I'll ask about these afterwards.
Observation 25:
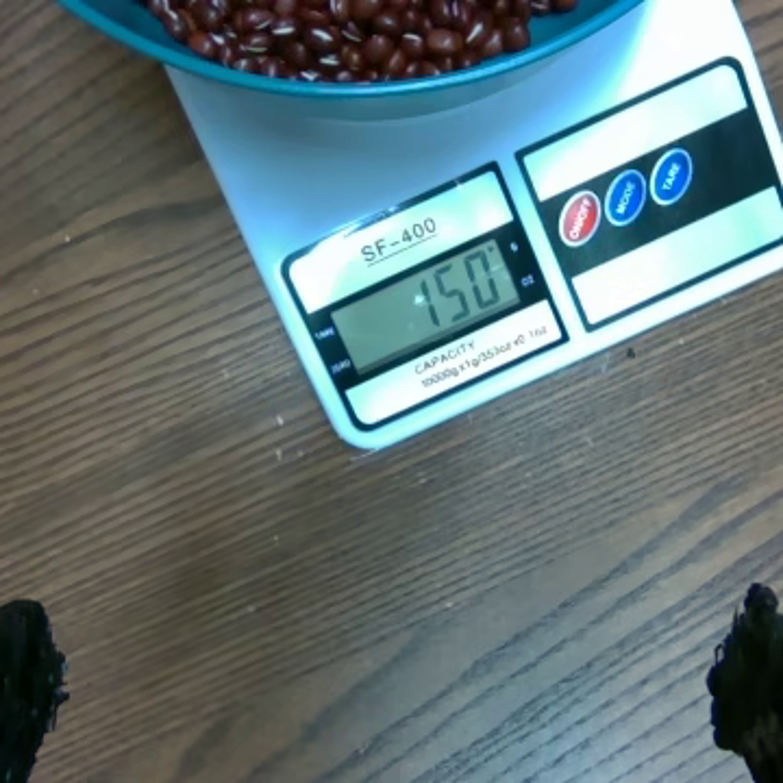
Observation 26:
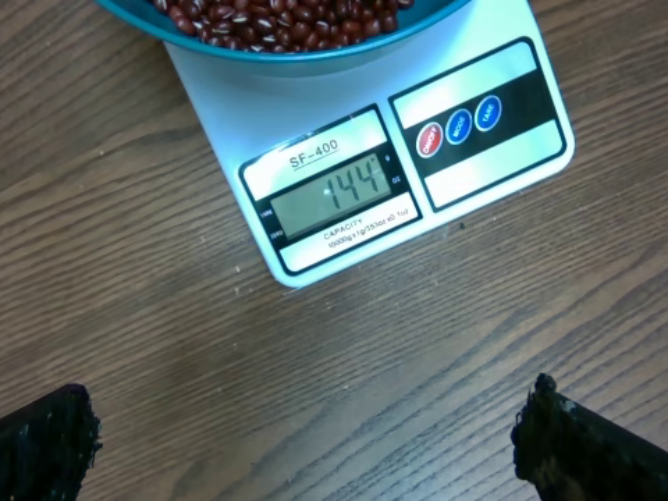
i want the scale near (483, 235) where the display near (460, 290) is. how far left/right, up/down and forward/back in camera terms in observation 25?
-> 0.007 metres left / 0.015 metres down / 0.003 metres forward
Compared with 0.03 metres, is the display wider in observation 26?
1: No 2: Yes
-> 1
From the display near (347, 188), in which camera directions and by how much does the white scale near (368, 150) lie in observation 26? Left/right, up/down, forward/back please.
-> 0.009 metres right / 0.017 metres up / 0.002 metres back
